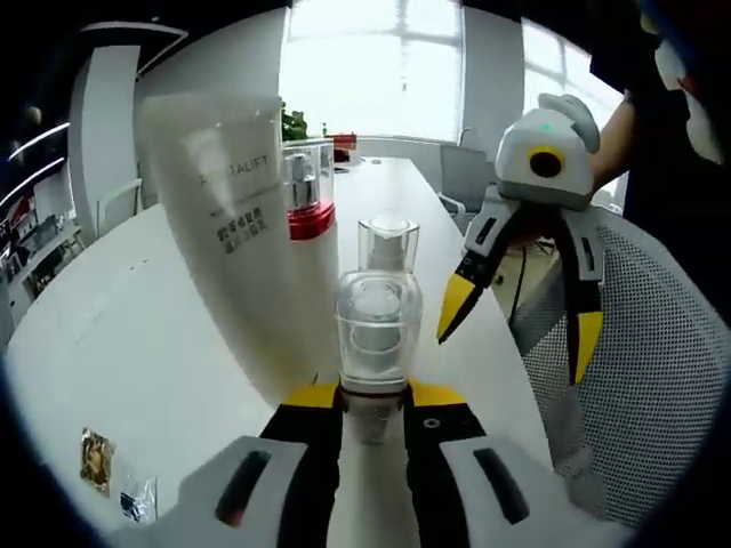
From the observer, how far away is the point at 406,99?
1.809 metres

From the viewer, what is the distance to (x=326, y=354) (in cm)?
15.6

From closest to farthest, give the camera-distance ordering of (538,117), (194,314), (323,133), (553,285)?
(538,117)
(553,285)
(194,314)
(323,133)

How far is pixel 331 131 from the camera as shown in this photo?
6.570 ft

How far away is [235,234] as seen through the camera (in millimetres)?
69

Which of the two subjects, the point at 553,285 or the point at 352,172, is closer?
the point at 553,285

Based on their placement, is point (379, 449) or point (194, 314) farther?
point (194, 314)

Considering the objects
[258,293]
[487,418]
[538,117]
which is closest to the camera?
[258,293]

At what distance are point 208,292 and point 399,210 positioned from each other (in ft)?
1.675

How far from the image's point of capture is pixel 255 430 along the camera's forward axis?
5.19 inches

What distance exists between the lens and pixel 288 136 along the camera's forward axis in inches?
27.87

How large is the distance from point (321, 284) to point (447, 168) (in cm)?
159.5

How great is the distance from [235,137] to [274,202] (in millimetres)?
31

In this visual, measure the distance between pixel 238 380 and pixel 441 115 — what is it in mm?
2455

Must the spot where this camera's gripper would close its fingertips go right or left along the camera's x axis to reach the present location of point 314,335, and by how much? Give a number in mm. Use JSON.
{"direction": "left", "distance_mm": 31}

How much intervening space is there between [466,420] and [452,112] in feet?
8.198

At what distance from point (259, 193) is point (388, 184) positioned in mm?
770

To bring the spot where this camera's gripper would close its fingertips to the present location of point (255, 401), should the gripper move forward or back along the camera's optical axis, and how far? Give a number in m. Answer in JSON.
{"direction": "forward", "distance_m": 0.029}

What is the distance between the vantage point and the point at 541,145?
0.348ft

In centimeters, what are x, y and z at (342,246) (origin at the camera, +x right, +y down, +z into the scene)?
(-4.5, -4.3, 37.5)

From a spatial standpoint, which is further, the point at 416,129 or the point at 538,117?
the point at 416,129

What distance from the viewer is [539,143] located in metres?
0.106

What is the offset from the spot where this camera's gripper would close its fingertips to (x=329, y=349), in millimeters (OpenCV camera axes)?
(-26, 3, 37)

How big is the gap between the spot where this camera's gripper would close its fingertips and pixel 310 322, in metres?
0.040

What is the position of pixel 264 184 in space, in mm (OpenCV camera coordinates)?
(-39, -33, 78)

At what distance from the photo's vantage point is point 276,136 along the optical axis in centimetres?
8.0

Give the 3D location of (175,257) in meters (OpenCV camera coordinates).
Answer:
(-0.357, -0.029, 0.333)
